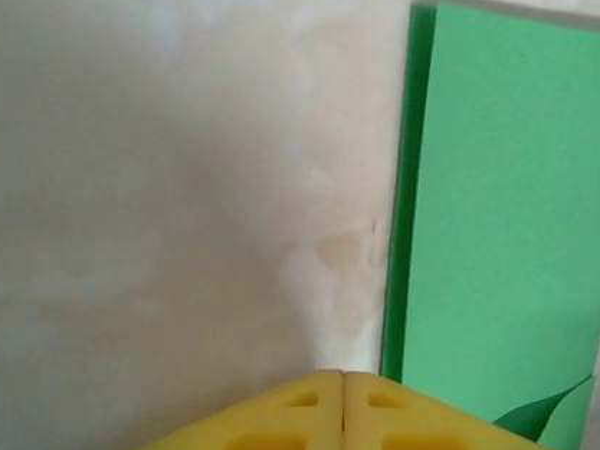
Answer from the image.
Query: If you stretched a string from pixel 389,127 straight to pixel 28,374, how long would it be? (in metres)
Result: roughly 0.063 m
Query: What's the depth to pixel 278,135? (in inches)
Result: roughly 3.2 in
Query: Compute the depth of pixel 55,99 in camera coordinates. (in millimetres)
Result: roughly 62 mm
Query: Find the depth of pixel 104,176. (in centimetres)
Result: roughly 6.7 cm
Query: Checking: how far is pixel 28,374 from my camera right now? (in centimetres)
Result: roughly 6.8 cm
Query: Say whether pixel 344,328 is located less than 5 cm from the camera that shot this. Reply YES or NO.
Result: NO
